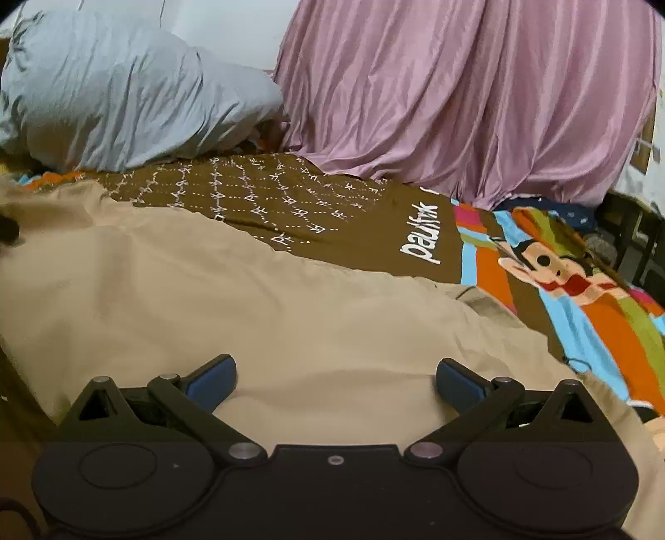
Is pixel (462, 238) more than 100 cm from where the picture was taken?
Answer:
No.
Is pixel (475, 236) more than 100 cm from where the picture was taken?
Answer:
No.
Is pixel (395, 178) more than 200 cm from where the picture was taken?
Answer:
No.
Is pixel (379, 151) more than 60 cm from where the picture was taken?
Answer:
Yes.
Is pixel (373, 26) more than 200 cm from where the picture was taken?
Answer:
No.
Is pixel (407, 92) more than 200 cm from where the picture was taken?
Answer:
No.
